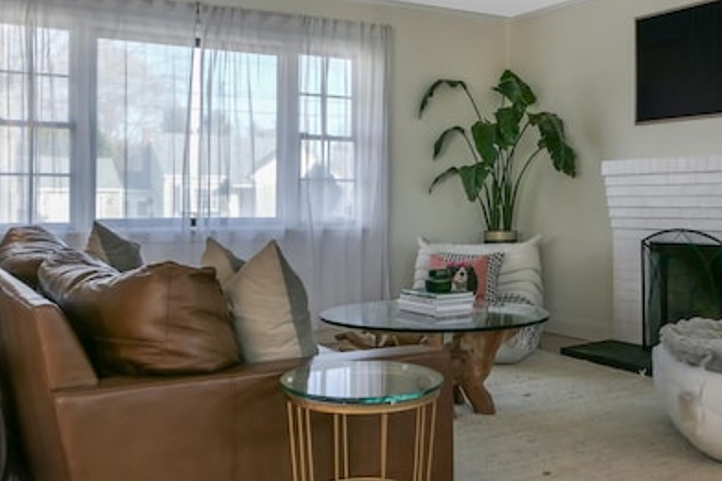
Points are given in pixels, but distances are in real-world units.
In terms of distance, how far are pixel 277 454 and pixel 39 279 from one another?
3.32 feet

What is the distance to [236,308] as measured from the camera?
2.20 metres

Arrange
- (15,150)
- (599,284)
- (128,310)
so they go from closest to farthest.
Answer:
(128,310), (15,150), (599,284)

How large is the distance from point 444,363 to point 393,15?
12.9 feet

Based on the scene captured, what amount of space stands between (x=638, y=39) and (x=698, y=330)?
2417mm

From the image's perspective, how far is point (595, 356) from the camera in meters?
4.78

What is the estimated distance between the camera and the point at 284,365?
2.13 meters

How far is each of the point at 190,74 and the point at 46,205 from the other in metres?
1.14

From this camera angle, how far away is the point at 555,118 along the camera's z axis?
548 centimetres

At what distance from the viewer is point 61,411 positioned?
1.85m

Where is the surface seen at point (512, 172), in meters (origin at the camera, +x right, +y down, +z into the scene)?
(1.17, -0.53, 6.12)

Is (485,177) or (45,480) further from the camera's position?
(485,177)

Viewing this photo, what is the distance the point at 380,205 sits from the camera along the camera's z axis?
18.6ft

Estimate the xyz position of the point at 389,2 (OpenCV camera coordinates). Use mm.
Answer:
(205, -1697, 5663)

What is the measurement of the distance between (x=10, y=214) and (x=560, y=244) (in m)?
3.61

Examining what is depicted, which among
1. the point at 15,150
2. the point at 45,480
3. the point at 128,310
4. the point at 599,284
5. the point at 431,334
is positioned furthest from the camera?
the point at 599,284

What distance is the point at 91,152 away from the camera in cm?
473

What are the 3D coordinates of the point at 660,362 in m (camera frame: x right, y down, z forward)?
(1.23, 0.50, 3.26)

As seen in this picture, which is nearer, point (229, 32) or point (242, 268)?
point (242, 268)

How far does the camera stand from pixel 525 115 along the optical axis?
594 cm

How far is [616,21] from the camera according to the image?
17.3 feet

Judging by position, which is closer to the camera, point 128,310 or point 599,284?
point 128,310

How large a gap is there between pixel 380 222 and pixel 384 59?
1146 mm
